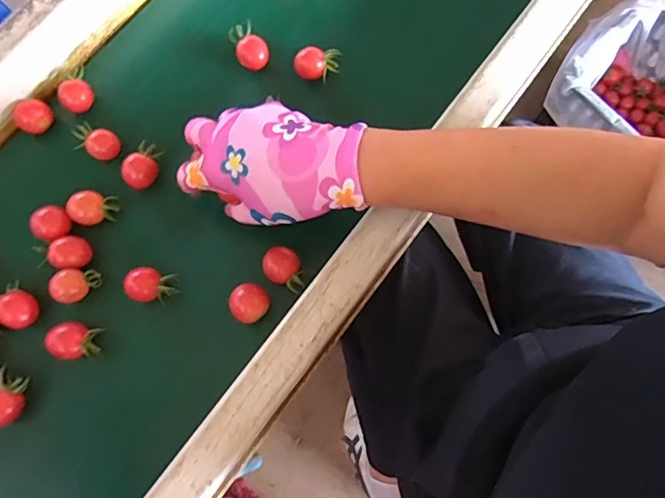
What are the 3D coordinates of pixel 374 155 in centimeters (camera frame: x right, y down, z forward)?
(2.7, -6.0, 33.1)

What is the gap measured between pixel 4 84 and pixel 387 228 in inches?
13.33

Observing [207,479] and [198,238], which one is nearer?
[207,479]

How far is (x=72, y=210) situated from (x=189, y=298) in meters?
0.12

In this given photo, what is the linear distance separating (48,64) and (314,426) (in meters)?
0.68

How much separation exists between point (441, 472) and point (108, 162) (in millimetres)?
397

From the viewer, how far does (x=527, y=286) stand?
55.2cm

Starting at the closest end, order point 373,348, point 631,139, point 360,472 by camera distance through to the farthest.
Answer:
point 631,139 → point 373,348 → point 360,472

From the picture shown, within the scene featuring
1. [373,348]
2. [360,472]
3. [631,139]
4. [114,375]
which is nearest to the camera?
[631,139]

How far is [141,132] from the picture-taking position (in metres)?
0.47

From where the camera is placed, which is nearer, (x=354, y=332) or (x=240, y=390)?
(x=240, y=390)

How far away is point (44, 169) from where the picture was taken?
0.46 m

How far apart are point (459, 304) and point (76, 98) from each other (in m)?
0.43

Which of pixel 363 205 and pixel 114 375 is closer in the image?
pixel 363 205

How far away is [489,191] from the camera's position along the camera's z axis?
33.7 centimetres

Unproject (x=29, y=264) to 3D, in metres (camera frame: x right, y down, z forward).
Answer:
(-0.250, 0.013, 0.433)

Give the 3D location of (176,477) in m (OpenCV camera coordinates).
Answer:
(-0.101, 0.149, 0.339)

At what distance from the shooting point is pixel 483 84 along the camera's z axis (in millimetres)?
404

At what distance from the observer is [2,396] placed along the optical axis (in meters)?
0.39

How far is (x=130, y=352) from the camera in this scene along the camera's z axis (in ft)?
1.41

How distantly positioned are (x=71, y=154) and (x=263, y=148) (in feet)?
0.70

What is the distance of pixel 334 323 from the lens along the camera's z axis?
363 millimetres

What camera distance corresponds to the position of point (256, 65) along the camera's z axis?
0.46 meters
